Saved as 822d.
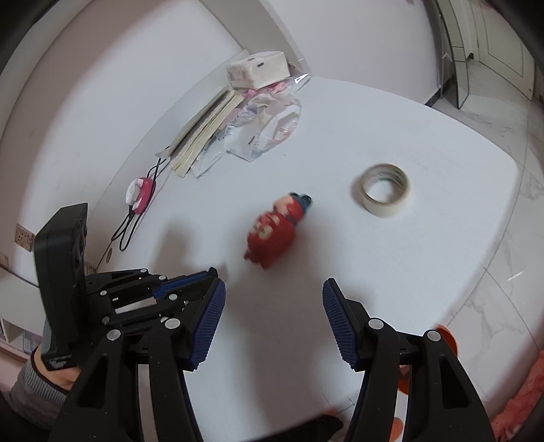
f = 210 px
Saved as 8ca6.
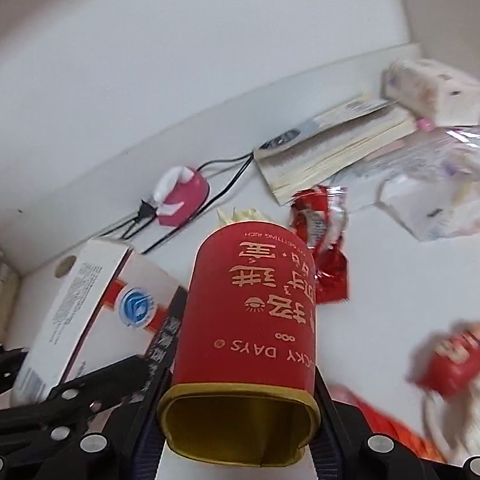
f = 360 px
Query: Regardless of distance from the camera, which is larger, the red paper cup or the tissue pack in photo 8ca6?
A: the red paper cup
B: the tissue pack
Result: B
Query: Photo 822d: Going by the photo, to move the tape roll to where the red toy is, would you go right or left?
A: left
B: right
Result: A
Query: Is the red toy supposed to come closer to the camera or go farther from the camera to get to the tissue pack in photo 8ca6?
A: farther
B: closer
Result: A
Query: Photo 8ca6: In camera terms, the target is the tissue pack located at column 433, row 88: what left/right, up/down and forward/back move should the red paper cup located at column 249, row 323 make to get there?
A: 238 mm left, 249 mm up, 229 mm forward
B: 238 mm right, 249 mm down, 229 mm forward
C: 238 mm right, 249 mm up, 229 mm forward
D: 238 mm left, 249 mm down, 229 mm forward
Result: C
